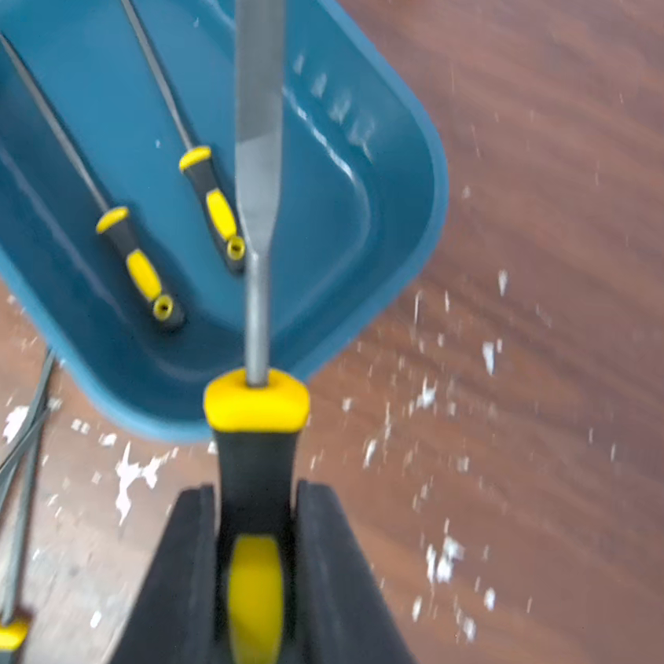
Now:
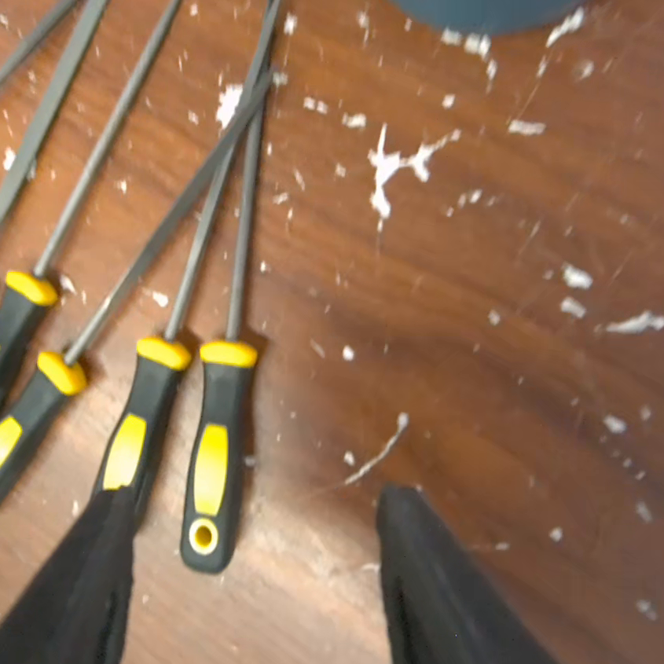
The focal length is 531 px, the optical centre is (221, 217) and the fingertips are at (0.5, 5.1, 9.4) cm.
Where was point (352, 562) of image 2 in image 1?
out of view
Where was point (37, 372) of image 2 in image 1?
out of view
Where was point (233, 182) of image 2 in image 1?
[15, 487]
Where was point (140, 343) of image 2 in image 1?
out of view
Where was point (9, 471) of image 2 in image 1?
out of view
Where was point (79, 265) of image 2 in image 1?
out of view
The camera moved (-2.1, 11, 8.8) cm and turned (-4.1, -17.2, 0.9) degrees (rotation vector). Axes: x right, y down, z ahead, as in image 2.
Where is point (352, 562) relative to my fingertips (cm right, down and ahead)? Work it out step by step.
In image 1: out of view, so can't triangulate
Depth by eye ≈ 15.6 cm
Right of the camera ≈ 3.8 cm
Down from the camera ≈ 9.5 cm
Offset = (right, down, depth) - fingertips = (3.8, 9.5, 15.6) - (0.5, 5.1, 9.4) = (3.3, 4.4, 6.2) cm
If I closed now, would that point be between the fingertips? no
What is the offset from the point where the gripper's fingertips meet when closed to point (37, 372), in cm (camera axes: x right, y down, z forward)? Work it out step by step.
In image 1: out of view, so can't triangulate
Depth by eye ≈ 17.7 cm
Right of the camera ≈ -6.2 cm
Down from the camera ≈ 4.8 cm
Offset = (right, down, depth) - fingertips = (-6.2, 4.8, 17.7) - (0.5, 5.1, 9.4) = (-6.7, -0.3, 8.3) cm
If I closed now, would that point be between the fingertips? no
